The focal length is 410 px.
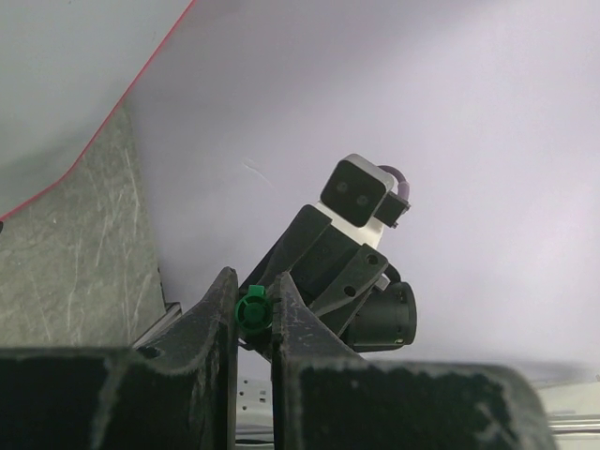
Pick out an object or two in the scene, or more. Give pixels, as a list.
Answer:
- green cap [253,309]

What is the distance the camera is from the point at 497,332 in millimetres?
804

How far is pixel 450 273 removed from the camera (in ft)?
2.588

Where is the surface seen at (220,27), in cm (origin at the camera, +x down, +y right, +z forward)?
(-36.2, -14.6, 73.3)

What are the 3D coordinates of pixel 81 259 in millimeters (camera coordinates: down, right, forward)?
(45, -291, 518)

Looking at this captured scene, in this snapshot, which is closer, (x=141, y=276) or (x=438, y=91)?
(x=141, y=276)

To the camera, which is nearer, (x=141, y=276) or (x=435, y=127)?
(x=141, y=276)

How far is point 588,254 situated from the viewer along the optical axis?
77.0 cm

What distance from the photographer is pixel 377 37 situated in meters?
0.722

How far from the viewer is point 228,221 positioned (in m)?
0.783

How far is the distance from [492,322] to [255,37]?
702mm

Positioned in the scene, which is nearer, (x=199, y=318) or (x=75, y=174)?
(x=199, y=318)

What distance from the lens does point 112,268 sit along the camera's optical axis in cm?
59.0

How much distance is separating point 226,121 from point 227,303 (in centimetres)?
69.8

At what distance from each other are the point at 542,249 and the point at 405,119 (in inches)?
13.88

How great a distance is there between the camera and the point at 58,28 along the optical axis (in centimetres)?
20.1

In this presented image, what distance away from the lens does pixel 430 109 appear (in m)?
0.738

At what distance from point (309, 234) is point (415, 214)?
54.0 cm
